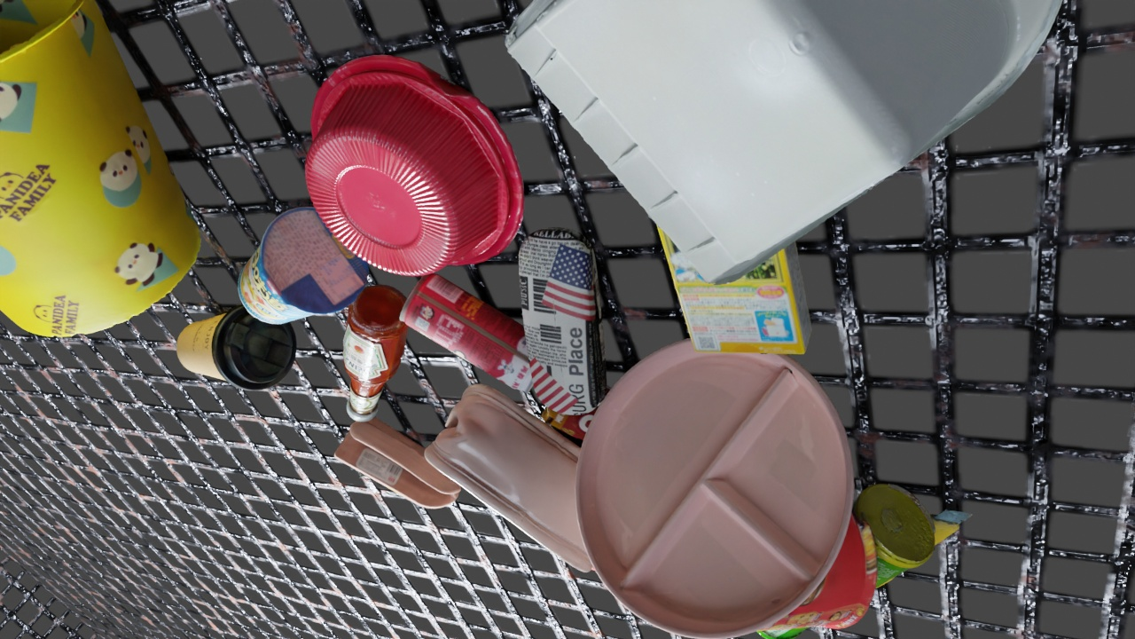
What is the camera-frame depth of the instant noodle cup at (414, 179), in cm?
64.0
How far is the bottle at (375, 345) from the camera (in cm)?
82.3
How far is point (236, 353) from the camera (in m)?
0.841
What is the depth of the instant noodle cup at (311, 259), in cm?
75.4
